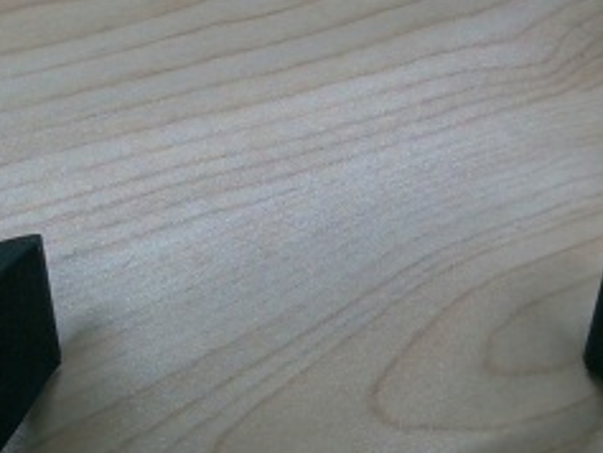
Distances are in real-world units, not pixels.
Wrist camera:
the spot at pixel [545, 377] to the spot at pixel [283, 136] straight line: 3 inches
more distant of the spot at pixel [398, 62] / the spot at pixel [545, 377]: the spot at pixel [398, 62]
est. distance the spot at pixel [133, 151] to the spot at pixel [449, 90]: 3 inches
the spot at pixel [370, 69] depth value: 5 inches
